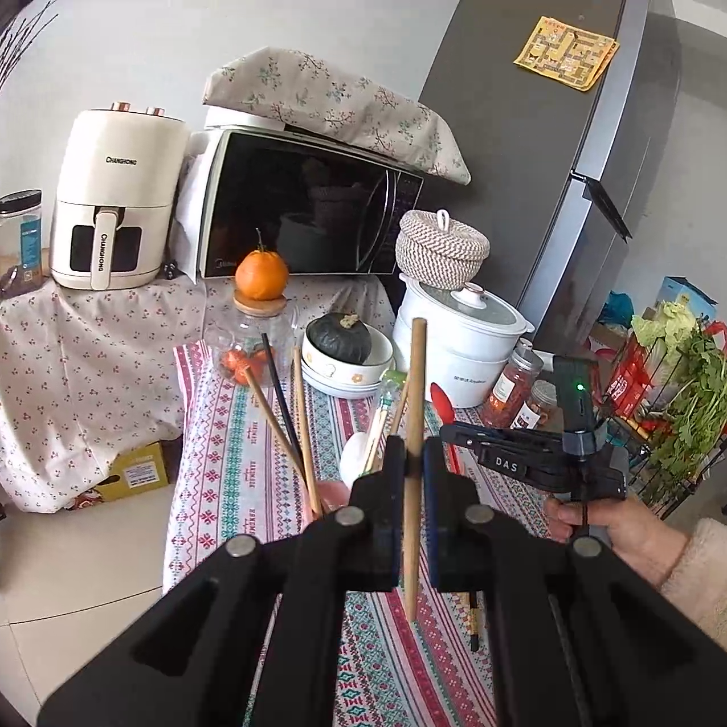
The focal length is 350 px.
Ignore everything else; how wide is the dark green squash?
Looks like 99 millimetres.
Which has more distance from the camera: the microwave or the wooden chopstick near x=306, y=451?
It would be the microwave.
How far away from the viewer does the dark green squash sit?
Roughly 516 millimetres from the viewpoint.
